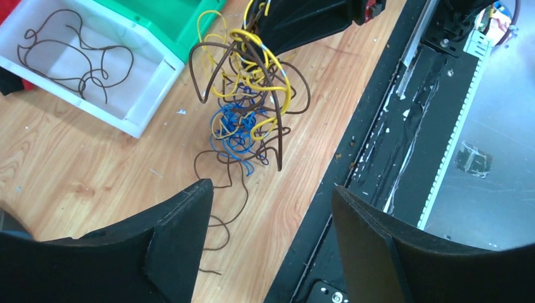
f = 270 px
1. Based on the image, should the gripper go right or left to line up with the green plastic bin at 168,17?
left
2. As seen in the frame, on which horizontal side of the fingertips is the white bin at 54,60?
left
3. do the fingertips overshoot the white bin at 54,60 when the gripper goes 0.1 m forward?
nope
